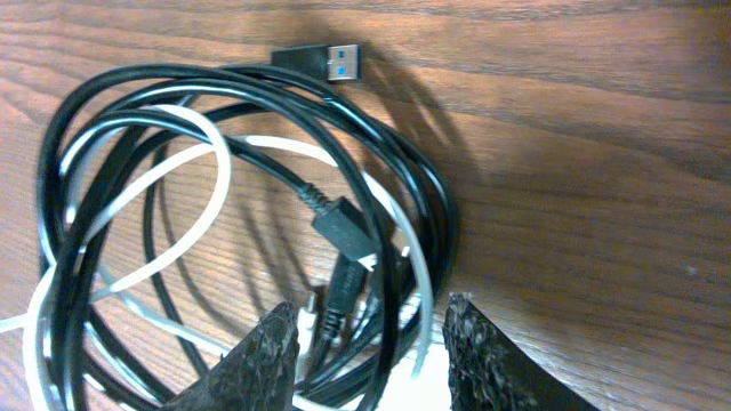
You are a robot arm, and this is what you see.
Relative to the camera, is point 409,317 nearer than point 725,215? No.
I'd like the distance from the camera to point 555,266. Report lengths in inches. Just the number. 4.4
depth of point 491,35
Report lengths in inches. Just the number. 4.8
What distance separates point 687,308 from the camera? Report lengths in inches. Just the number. 3.8
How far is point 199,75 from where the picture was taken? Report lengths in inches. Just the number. 4.3
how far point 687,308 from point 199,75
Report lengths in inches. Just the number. 5.9
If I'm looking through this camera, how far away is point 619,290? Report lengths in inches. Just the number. 4.1
